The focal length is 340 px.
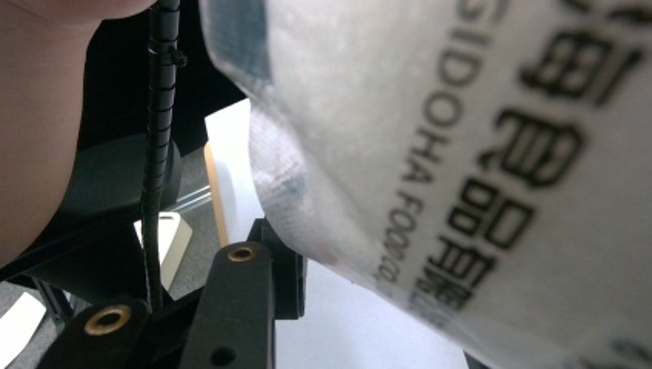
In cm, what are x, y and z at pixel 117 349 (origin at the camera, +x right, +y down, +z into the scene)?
(-3.6, 2.9, 5.7)

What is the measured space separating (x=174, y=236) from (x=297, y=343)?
106.3 cm

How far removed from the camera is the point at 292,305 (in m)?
0.09

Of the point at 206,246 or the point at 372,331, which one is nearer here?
the point at 372,331

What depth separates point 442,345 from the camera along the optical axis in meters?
0.19

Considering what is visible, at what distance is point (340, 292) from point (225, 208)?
13.6cm

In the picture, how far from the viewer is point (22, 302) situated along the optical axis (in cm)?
122.3

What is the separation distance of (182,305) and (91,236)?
215mm

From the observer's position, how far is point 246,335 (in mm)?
58

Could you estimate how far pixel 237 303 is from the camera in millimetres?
66

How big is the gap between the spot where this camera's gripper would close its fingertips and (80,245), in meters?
0.23

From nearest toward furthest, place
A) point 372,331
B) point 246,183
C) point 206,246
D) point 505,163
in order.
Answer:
point 505,163 → point 372,331 → point 246,183 → point 206,246

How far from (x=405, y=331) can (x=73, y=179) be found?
0.26 meters

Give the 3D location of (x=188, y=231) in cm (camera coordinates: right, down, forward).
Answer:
(-50.2, 17.4, 122.4)

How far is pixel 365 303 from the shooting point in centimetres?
21.2

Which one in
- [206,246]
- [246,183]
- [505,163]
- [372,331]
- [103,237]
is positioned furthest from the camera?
[206,246]

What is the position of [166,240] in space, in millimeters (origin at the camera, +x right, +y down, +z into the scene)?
(-539, 193, 1134)

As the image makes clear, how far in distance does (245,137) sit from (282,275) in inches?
10.92

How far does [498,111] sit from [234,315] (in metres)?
0.06

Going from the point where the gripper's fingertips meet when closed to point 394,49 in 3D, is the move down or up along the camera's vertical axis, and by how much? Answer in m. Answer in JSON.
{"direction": "up", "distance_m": 0.024}

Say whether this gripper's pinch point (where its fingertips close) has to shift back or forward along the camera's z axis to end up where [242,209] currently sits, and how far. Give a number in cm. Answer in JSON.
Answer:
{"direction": "forward", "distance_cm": 17.7}

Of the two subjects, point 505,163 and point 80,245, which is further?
point 80,245

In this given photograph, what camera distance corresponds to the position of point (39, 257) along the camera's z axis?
235 millimetres

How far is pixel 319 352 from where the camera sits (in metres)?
0.20

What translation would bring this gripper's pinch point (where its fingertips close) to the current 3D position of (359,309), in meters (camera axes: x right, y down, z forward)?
(0.012, 0.073, 0.098)

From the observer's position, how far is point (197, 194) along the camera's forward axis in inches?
53.65

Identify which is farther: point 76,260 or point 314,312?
point 76,260
